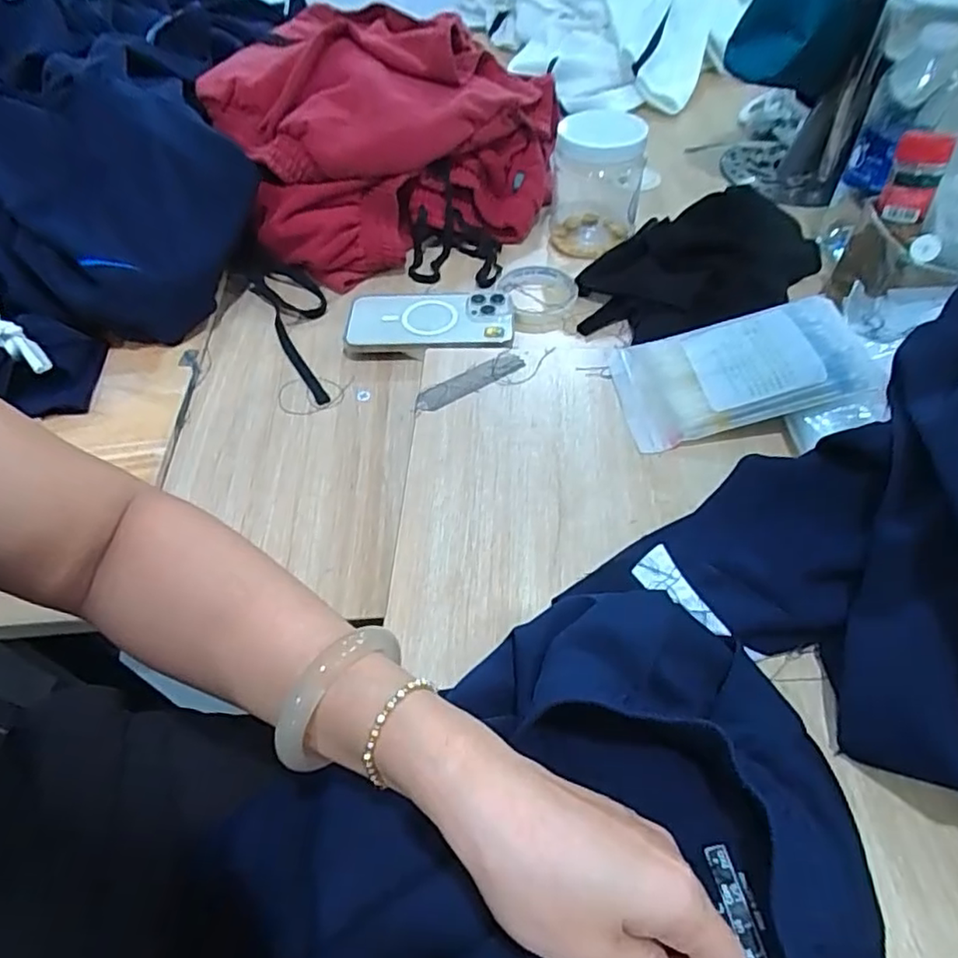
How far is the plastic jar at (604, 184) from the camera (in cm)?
68.4
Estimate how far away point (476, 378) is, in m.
0.52
